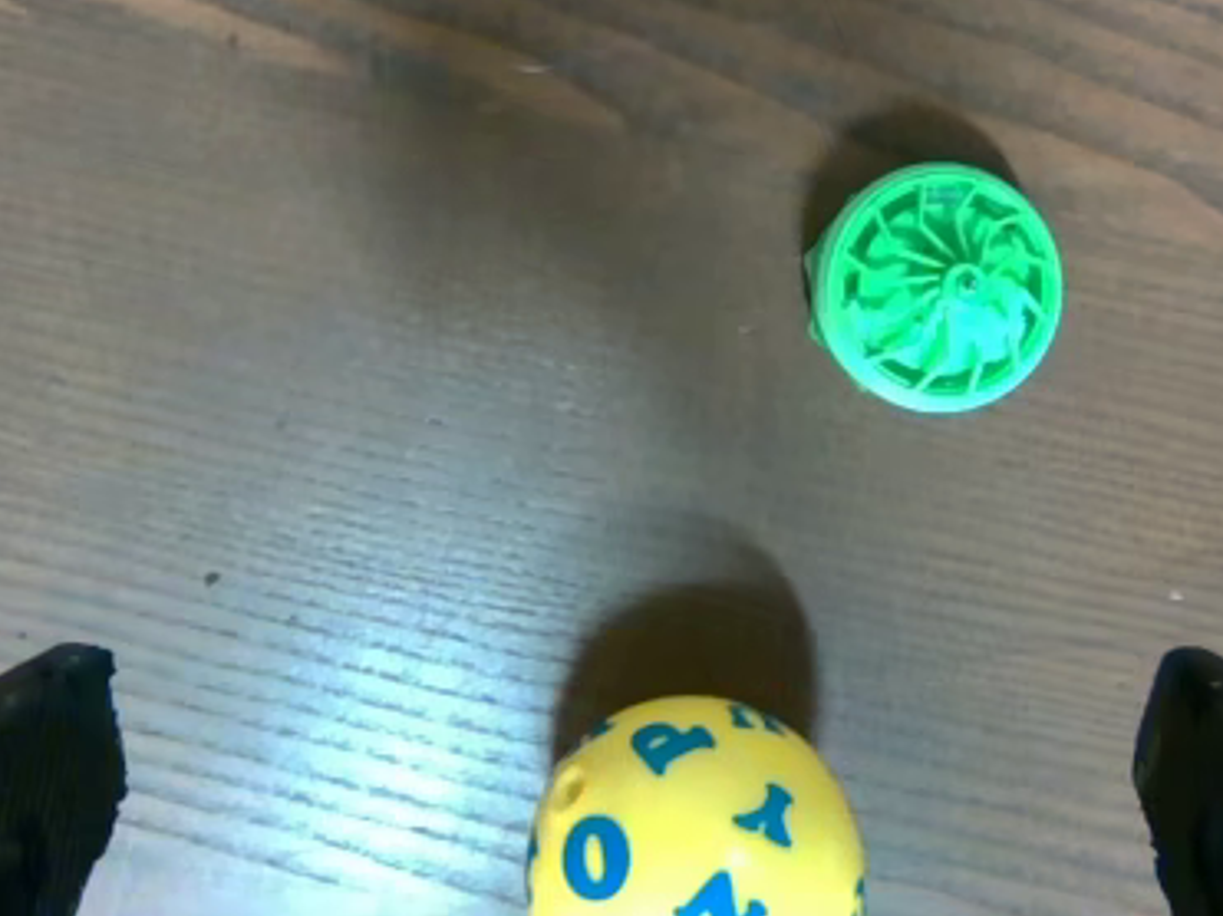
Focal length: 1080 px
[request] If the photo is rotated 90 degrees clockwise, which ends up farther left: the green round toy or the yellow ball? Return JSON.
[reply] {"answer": "the yellow ball"}
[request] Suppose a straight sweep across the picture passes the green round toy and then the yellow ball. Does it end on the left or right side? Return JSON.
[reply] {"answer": "left"}
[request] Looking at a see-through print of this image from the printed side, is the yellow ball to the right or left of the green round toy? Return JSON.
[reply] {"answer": "left"}
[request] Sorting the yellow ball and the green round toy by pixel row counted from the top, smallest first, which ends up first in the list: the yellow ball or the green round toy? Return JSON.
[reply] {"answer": "the green round toy"}
